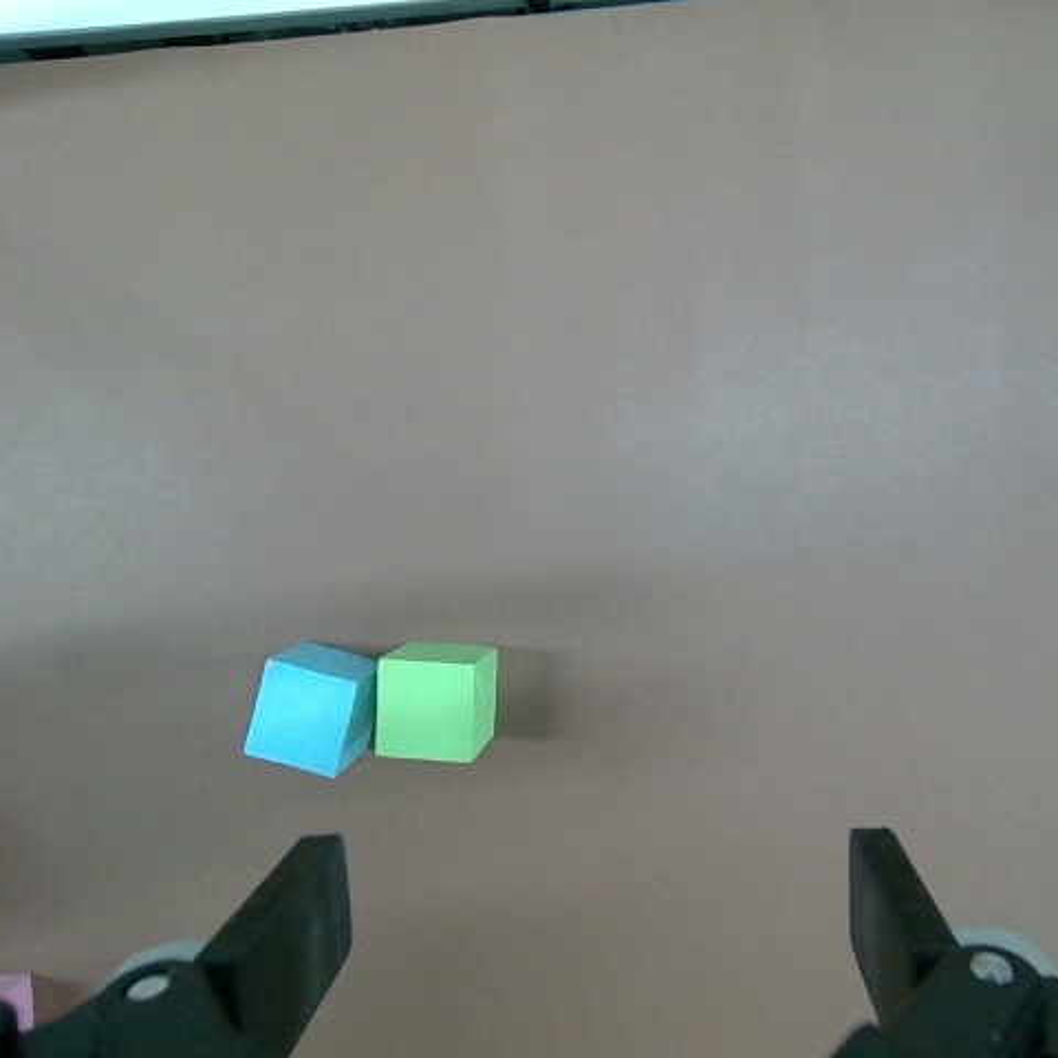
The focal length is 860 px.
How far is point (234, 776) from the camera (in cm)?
57.9
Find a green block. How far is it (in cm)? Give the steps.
Pixel: (435, 684)
Edge pixels: (433, 758), (438, 644)
Size in the image = sqrt((438 - 433)^2 + (758 - 644)^2) = 114 px
Actual size: about 7.1 cm
Distance = focal length * actual size / size in the image = 860 * 7.1 / 114 = 53.6 cm
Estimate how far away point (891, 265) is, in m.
0.559
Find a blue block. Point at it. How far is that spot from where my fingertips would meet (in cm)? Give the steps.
Where the fingertips would meet: at (601, 843), depth: about 16.4 cm
Blue block: at (311, 721), depth: about 51.6 cm
Forward = object depth - fingertip depth = 51.6 - 16.4 = 35.2 cm
Right of the fingertips: about -19.9 cm
Down from the fingertips: about 5.5 cm
Distance = sqrt(forward^2 + right^2 + down^2) = sqrt(35.2^2 + (-19.9)^2 + 5.5^2) = 40.8 cm
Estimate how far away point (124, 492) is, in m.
0.572
